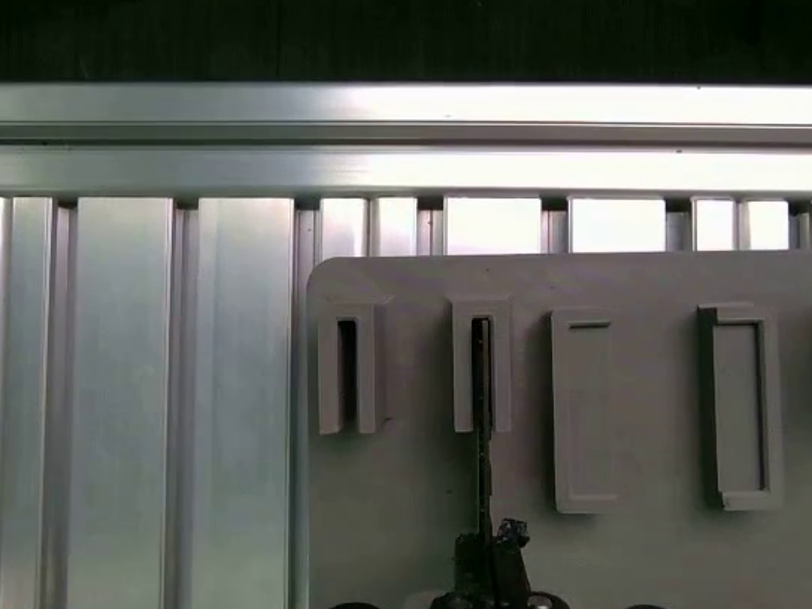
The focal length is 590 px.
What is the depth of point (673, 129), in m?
0.19
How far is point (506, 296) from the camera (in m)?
0.18
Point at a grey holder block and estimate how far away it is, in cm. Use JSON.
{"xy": [739, 382], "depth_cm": 17.0}
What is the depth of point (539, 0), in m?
1.00
